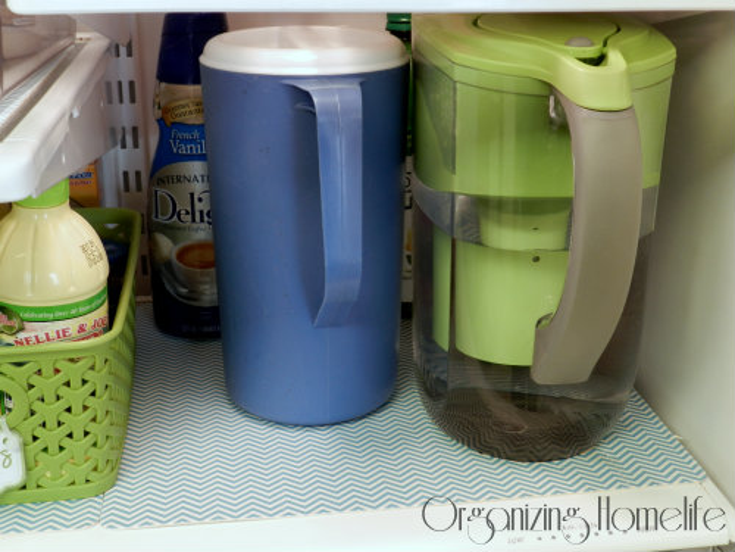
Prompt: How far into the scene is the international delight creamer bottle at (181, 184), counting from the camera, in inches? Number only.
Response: 40.3

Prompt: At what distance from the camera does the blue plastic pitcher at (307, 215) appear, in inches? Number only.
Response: 34.4

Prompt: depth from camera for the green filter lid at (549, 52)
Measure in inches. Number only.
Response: 31.1

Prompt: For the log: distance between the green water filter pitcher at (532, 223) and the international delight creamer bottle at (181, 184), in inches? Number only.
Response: 11.4

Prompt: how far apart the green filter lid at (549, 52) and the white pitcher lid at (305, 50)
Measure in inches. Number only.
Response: 5.7

